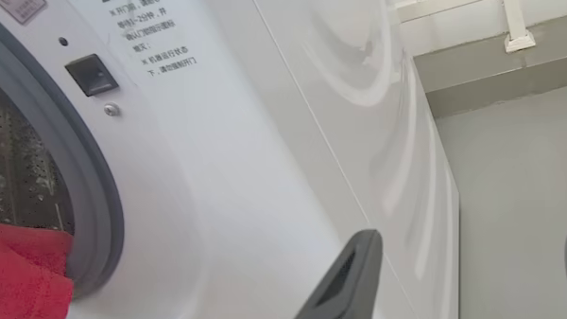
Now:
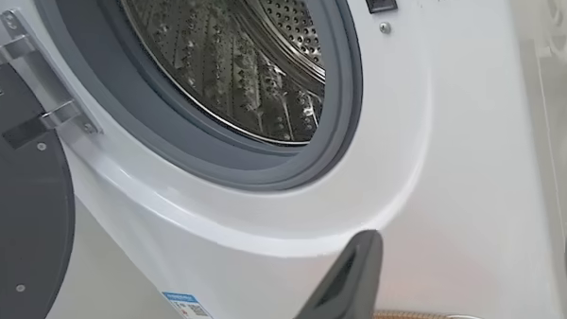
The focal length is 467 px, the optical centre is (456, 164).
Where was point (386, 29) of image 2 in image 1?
[113, 112]
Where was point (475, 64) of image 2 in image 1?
[222, 139]
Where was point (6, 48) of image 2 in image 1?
out of view
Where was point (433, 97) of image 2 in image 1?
[189, 180]
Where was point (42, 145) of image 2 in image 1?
out of view
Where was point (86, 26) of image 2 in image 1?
out of view
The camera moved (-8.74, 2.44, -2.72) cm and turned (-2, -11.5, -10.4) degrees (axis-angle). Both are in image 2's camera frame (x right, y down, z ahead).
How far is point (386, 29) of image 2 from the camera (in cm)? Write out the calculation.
In image 1: (113, 112)
Lens distortion: too large to triangulate
Estimated depth ≈ 34.0 cm
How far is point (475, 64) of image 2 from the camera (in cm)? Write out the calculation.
In image 1: (222, 139)
Lens distortion: small
With the camera's turn undone = (222, 139) rotated by (2, 11.5, 10.4) degrees = (338, 94)
Parallax in x = 338 − 475 = -137 px
Pixels from centre = 338 − 456 = -118 px
Depth = (focal length × move right − pixels from centre × move ahead) ÷ parallax = (467 × (-8.74) − (-118) × (-2.72)) ÷ (-137) = (-4081.58 − 320.96) ÷ (-137) = -4402.54 ÷ (-137) = 32.1 cm
